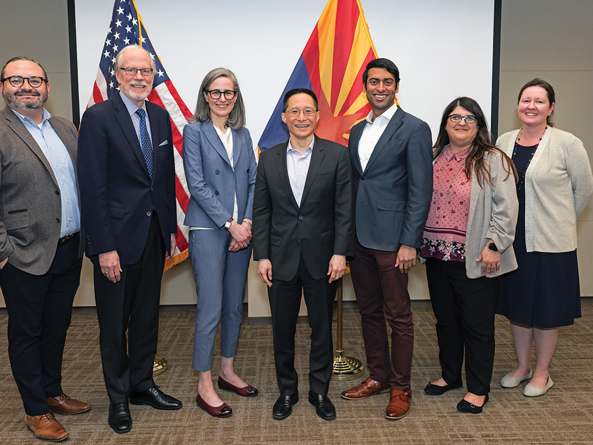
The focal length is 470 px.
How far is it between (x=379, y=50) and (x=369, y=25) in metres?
0.23

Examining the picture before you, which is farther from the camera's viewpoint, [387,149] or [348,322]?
[348,322]

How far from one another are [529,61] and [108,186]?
3923 millimetres

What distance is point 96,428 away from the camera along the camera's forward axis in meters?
2.40

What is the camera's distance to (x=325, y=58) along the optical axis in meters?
3.67

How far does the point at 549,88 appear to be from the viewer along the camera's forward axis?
8.49 ft

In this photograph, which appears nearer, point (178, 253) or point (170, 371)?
point (170, 371)

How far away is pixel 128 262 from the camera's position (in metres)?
2.34

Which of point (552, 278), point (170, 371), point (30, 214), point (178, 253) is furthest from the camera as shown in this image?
point (178, 253)

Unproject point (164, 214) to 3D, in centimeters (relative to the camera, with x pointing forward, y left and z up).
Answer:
(247, 71, 4)

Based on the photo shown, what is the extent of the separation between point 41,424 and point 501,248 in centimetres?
246

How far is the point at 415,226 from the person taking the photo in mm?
2368

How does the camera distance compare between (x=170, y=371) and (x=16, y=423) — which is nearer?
(x=16, y=423)

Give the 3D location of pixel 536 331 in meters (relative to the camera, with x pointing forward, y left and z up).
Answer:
(2.83, -1.44, -0.65)

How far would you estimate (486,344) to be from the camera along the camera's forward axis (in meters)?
2.52

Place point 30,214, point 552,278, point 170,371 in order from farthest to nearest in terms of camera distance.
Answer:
point 170,371 > point 552,278 > point 30,214

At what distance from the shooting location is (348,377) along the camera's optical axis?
299cm

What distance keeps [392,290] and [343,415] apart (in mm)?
723

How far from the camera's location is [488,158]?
2.41 m

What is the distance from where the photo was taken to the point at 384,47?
4147 millimetres

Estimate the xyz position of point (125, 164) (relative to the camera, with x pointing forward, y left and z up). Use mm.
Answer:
(2277, 845, 286)

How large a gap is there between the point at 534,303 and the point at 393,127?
131 centimetres

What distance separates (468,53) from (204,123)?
2.77 meters
